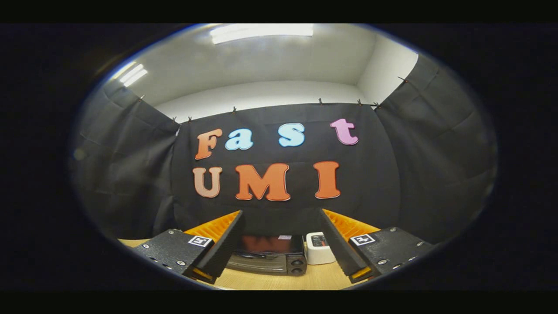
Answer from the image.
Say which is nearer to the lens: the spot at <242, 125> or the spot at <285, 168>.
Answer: spot at <285, 168>
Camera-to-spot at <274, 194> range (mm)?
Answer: 925
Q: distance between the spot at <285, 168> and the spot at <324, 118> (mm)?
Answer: 549
